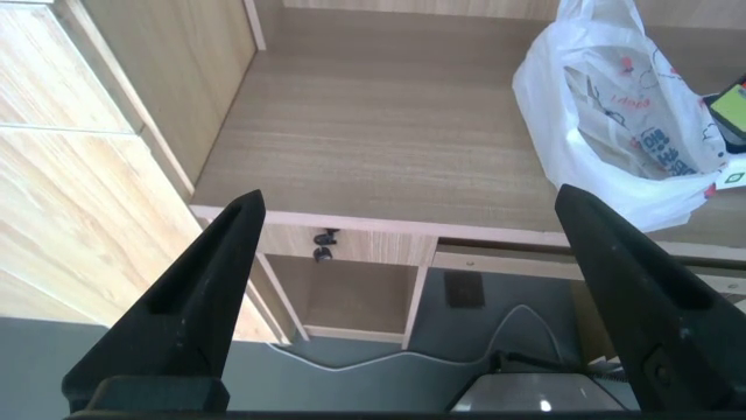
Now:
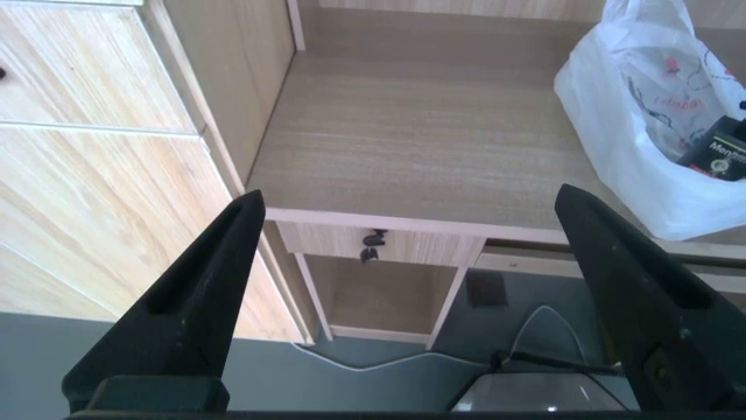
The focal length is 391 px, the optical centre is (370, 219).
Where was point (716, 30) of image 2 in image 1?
[674, 29]
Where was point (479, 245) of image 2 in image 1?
[432, 244]
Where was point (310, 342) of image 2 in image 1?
[286, 342]
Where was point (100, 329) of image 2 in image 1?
[80, 331]
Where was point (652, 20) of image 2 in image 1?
[606, 19]
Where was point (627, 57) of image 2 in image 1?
[586, 56]
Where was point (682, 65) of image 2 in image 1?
[636, 64]
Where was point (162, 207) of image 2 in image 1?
[113, 207]
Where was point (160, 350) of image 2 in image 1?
on the gripper
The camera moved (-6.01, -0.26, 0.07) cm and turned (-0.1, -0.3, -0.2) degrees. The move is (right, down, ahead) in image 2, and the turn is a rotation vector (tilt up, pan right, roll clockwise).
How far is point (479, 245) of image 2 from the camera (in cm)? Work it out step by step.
Match in image 1: (432, 244)
Lens distortion: small
With the camera's turn undone = (432, 244) rotated by (0.1, 0.3, 0.2) degrees = (434, 244)
Disparity in x = 434 - 479 = -45 px
Pixels from centre = 434 - 370 = 64 px
Depth = (focal length * move right - pixels from centre * move ahead) / disparity = (391 * (-6.01) - 64 * 0.07) / (-45) = (-2349.91 - 4.48) / (-45) = -2354.39 / (-45) = 52.3 cm
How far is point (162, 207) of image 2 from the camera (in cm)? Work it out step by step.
Match in image 1: (113, 207)
Lens distortion: small
With the camera's turn undone = (113, 207) rotated by (0.1, 0.3, 0.2) degrees = (116, 205)
Disparity in x = 116 - 162 = -46 px
Pixels from centre = 116 - 370 = -254 px
Depth = (focal length * move right - pixels from centre * move ahead) / disparity = (391 * (-6.01) - (-254) * 0.07) / (-46) = (-2349.91 - (-17.78)) / (-46) = -2332.13 / (-46) = 50.7 cm
